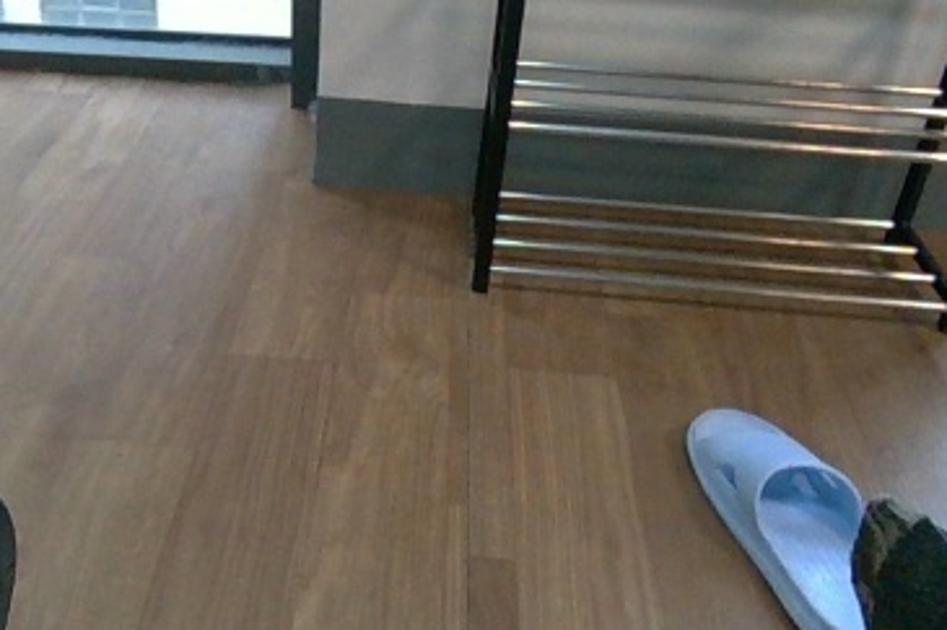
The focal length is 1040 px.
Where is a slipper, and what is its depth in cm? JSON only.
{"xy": [790, 509], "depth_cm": 80.0}
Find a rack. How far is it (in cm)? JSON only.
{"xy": [535, 239], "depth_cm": 118.7}
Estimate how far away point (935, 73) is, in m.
1.168
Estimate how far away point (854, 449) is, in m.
0.881
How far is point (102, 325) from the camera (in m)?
1.029
